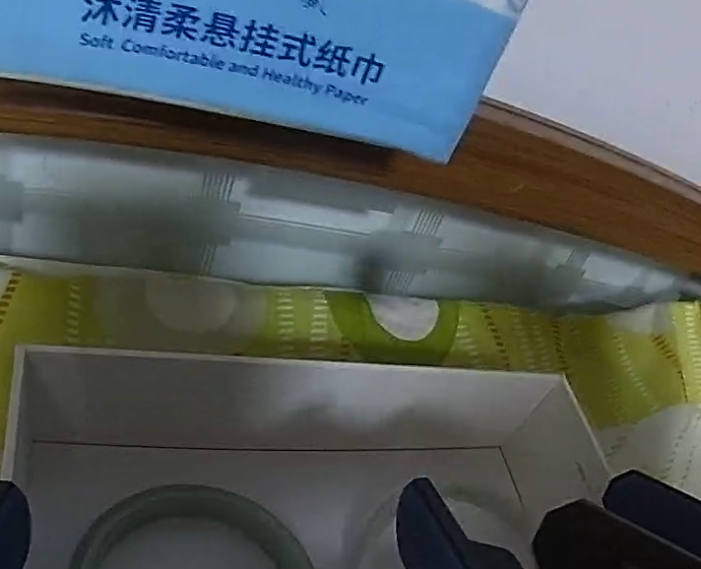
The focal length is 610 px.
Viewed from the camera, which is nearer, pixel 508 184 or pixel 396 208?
pixel 508 184

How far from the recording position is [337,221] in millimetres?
279

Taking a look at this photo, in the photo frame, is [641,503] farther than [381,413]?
No

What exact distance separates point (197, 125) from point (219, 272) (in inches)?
3.82

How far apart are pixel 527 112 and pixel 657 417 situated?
164 mm

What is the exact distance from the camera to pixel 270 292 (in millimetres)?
239

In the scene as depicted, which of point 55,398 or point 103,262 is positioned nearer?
point 55,398

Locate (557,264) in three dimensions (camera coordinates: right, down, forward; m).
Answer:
(0.111, -0.012, 0.309)

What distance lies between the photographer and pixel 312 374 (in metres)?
0.174

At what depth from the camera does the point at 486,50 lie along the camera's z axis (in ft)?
0.516

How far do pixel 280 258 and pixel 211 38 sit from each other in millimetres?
150

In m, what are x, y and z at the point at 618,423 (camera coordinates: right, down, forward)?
(0.137, 0.065, 0.278)

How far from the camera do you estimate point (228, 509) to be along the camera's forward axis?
16.5 centimetres

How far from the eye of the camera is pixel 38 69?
130mm

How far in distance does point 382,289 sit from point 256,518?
0.157m

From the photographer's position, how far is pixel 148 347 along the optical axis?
204 millimetres

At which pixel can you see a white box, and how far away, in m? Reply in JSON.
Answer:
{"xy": [292, 392], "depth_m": 0.177}

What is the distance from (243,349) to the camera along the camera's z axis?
8.61 inches
